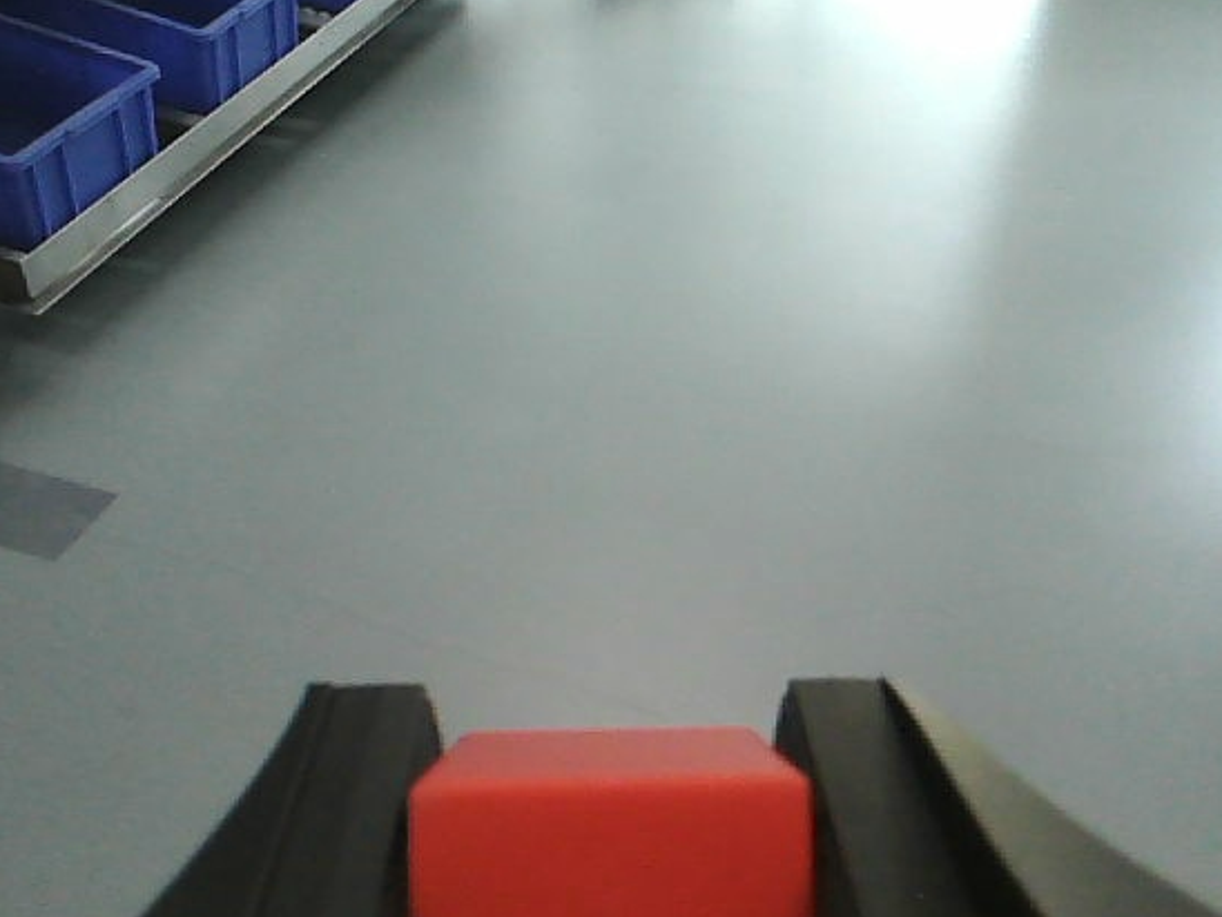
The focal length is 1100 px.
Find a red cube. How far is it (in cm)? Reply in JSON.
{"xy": [609, 877], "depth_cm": 9.9}
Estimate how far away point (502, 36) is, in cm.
278.8
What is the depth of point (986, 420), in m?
1.637
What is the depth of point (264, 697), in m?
1.312
